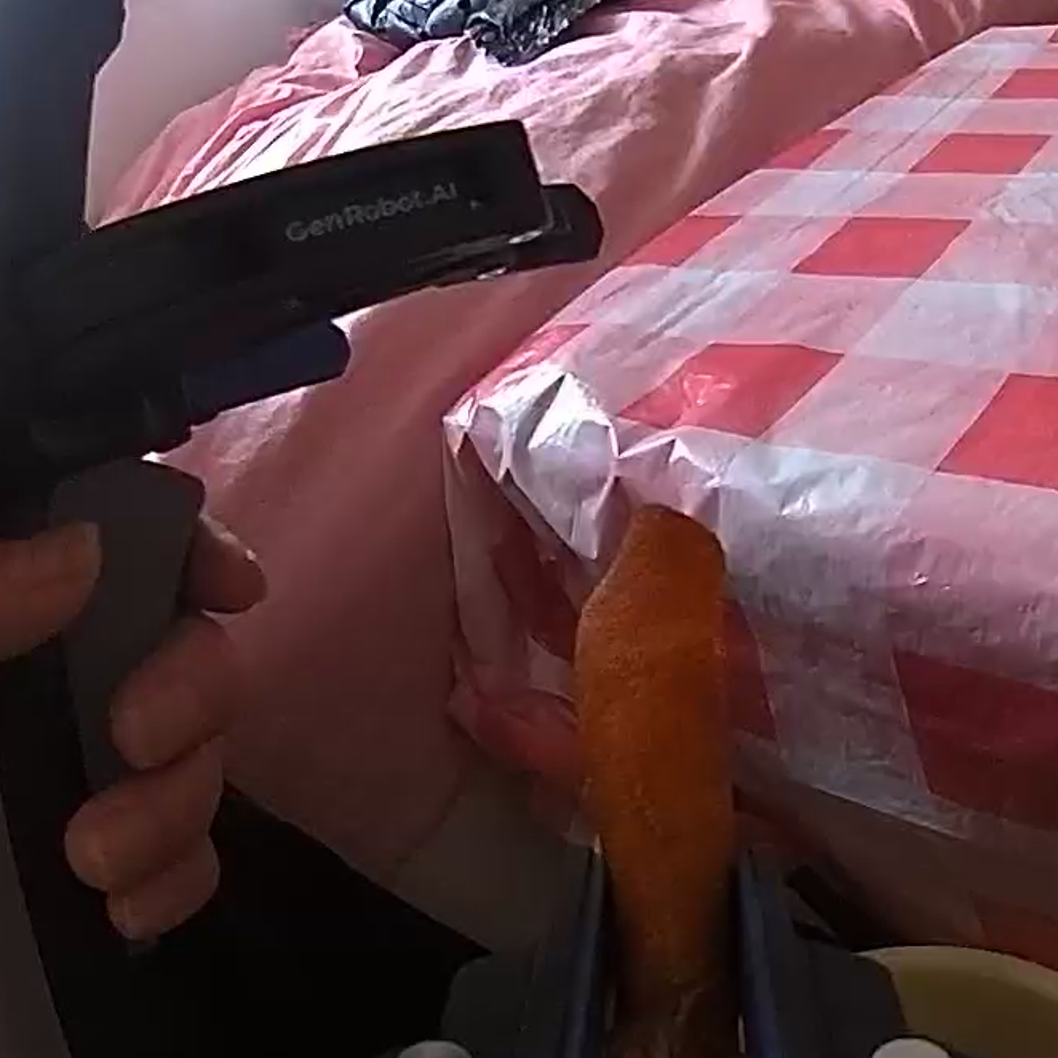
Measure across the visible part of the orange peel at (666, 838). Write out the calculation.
Physical size ≈ 1.7 cm
Edges: (595, 841), (737, 837)
Size in pixels = √((737 − 595)² + (841 − 837)²) = 142 px
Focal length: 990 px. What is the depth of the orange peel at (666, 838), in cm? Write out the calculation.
Depth = focal length × physical size ÷ size in pixels = 990 × 1.7 ÷ 142 = 11.9 cm
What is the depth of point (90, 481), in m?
0.14
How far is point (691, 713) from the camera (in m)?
0.12
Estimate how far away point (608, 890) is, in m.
0.11
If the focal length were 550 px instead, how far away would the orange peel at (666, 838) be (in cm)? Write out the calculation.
Depth = focal length × physical size ÷ size in pixels = 550 × 1.7 ÷ 142 = 6.6 cm
